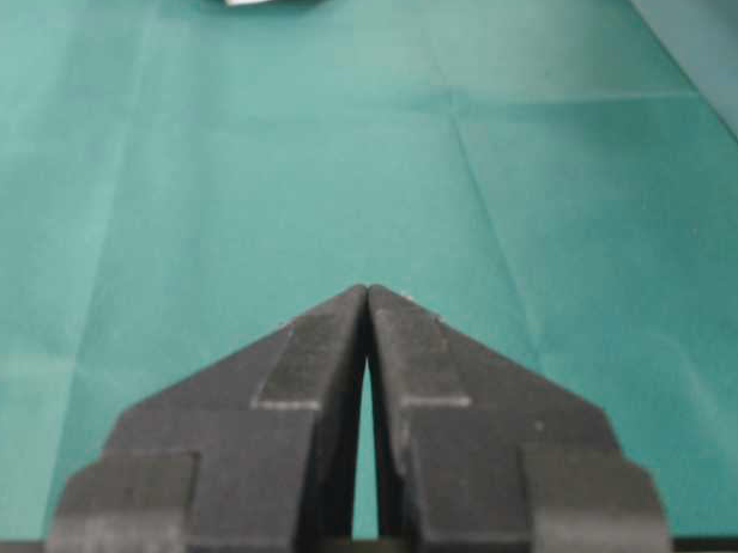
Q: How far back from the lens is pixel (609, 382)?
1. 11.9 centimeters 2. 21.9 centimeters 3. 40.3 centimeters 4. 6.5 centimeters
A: 3
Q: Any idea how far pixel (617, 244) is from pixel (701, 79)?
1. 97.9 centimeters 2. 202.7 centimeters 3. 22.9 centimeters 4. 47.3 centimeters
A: 3
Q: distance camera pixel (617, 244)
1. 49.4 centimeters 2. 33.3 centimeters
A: 1
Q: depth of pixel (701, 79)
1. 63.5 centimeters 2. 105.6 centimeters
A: 1
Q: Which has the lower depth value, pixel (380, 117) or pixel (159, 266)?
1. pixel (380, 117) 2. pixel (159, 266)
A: 2
